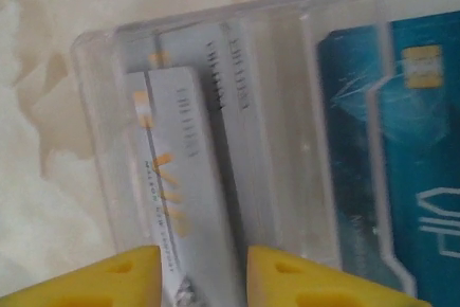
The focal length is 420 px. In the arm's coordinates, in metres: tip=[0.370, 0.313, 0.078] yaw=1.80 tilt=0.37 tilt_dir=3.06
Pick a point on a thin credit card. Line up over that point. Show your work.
Thin credit card: pixel (178, 168)
Spot straight below the gripper: (195, 229)
Offset right in the picture ~ -0.004 m
Offset up in the picture ~ 0.016 m
Picture right, in the arm's axes = (cos(yaw), sin(yaw)) = (cos(1.80), sin(1.80)) = (-0.227, 0.974)
Picture up, in the arm's axes = (-sin(yaw), cos(yaw)) = (-0.974, -0.227)
Move = offset right * picture right + offset up * picture up = -0.004 * (-0.227, 0.974) + 0.016 * (-0.974, -0.227) = (-0.015, -0.008) m
Target = tip + move = (0.370, 0.313) + (-0.015, -0.008) = (0.355, 0.305) m
Length of the move = sqrt((-0.015)**2 + (-0.008)**2) = 0.017 m
Lined up before the move (within 0.02 m)? 0.017 < 0.02, so yes
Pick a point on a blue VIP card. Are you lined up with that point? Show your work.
Blue VIP card: pixel (458, 108)
Spot straight below the gripper: (195, 229)
Offset right in the picture ~ 0.062 m
Offset up in the picture ~ 0.035 m
Picture right, in the arm's axes = (cos(yaw), sin(yaw)) = (cos(1.80), sin(1.80)) = (-0.227, 0.974)
Picture up, in the arm's axes = (-sin(yaw), cos(yaw)) = (-0.974, -0.227)
Move = offset right * picture right + offset up * picture up = 0.062 * (-0.227, 0.974) + 0.035 * (-0.974, -0.227) = (-0.048, 0.052) m
Target = tip + move = (0.370, 0.313) + (-0.048, 0.052) = (0.322, 0.365) m
Length of the move = sqrt((-0.048)**2 + 0.052**2) = 0.071 m
Lined up (within 0.02 m)? 0.071 >= 0.02, so no
